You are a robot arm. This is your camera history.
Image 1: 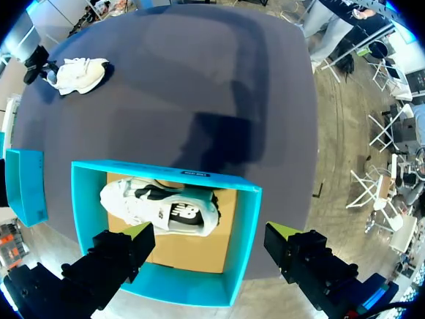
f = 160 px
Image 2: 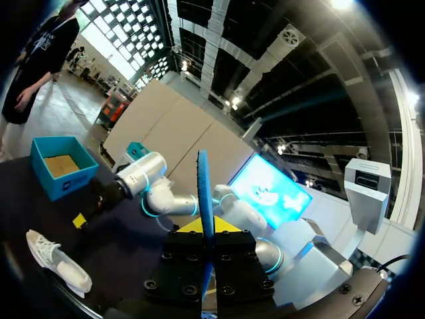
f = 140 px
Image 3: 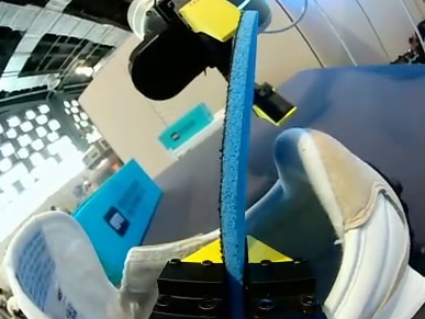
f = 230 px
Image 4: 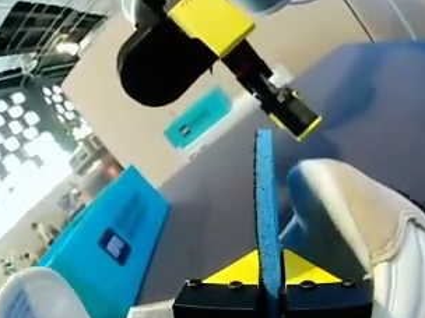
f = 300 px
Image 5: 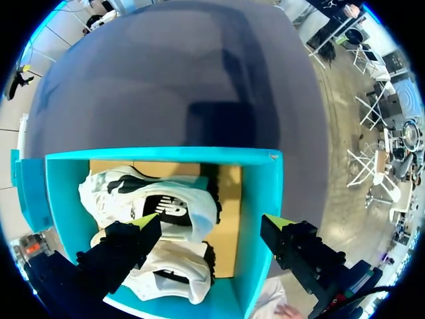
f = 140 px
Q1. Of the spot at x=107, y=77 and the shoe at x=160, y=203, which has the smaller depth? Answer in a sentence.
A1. The shoe at x=160, y=203 is in front.

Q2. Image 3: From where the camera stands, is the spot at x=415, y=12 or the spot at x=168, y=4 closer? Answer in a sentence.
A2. The spot at x=168, y=4 is closer to the camera.

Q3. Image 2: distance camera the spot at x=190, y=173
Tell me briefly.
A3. 217.7 centimeters from the camera.

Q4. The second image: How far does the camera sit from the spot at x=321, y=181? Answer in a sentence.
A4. Its depth is about 555.6 centimeters.

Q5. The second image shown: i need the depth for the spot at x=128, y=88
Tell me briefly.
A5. About 324.1 centimeters.

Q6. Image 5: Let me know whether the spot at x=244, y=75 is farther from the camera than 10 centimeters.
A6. Yes

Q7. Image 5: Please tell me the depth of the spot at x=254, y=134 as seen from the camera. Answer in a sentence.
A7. I'd say 25.8 centimeters.

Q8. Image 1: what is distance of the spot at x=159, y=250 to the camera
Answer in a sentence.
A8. It's 35.9 centimeters away.

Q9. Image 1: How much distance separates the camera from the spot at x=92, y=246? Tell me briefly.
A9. About 26.2 centimeters.

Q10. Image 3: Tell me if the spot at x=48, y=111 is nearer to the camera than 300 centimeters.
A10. No

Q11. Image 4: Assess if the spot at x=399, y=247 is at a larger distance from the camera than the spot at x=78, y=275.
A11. No

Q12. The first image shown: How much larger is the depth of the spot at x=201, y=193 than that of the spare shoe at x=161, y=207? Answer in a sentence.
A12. It's 6.9 centimeters deeper.

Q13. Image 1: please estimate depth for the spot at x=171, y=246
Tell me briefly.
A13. 36.2 centimeters, roughly.

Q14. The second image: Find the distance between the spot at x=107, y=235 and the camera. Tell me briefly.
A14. Roughly 46.3 centimeters.

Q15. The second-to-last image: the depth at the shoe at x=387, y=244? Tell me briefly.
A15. Maybe 8.0 centimeters.

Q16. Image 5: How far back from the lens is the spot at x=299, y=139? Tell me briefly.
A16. Looks like 25.9 centimeters.

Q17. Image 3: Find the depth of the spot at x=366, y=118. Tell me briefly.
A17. Roughly 27.1 centimeters from the viewpoint.

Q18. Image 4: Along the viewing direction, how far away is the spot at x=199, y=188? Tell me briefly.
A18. About 66.1 centimeters from the camera.

